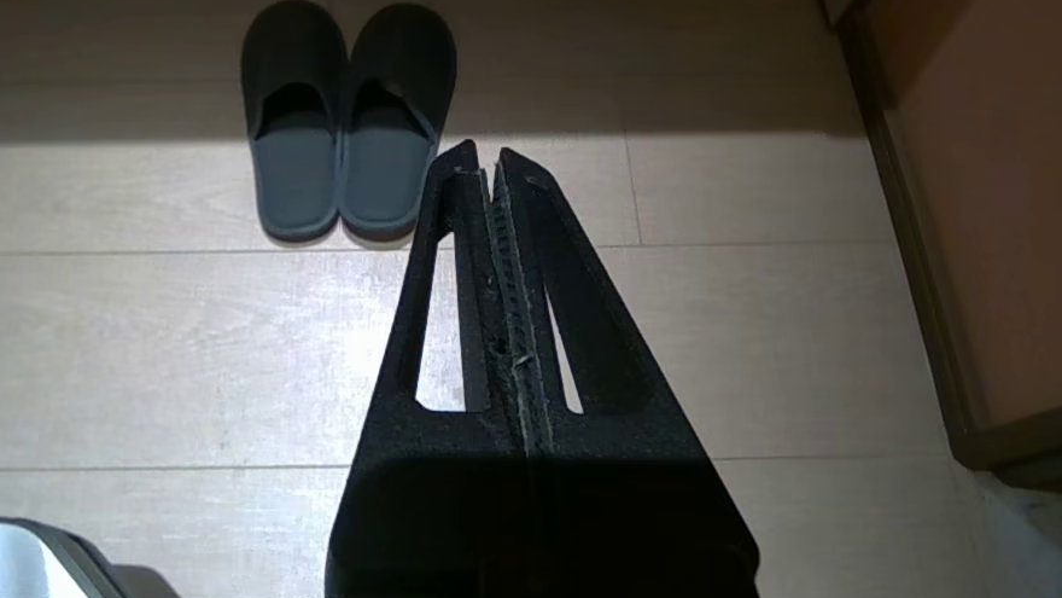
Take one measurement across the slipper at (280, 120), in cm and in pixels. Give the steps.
True size ≈ 9.2 cm
Edges: (246, 120), (338, 120)
Apparent size = 338 - 246 = 92 px
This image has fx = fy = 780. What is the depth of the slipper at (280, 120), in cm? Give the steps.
Distance from the camera = focal length * true size / apparent size = 780 * 9.2 / 92 = 78.0 cm
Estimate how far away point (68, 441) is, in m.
0.661
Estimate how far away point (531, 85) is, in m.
0.823
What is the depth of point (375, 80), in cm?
77.3
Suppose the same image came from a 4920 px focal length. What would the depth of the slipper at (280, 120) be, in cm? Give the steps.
Distance from the camera = focal length * true size / apparent size = 4920 * 9.2 / 92 = 492.0 cm
